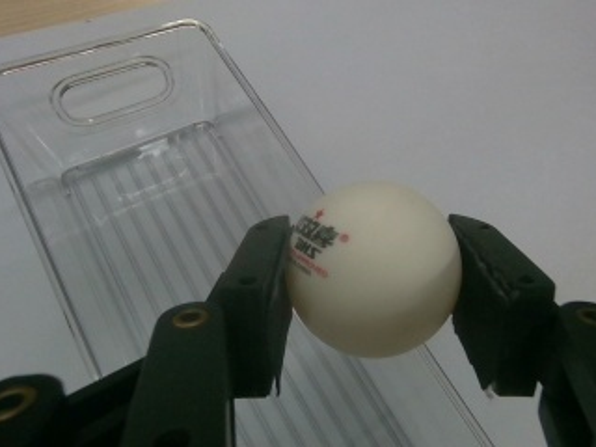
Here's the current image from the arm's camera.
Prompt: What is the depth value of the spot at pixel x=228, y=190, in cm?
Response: 24 cm

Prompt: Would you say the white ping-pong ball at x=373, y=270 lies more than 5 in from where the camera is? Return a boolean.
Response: false

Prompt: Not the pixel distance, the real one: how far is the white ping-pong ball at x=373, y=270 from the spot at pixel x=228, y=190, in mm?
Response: 183 mm

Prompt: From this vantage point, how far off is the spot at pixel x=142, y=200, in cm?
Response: 23 cm

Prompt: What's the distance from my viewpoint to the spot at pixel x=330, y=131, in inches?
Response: 11 in

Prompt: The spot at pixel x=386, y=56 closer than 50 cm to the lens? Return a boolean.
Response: true

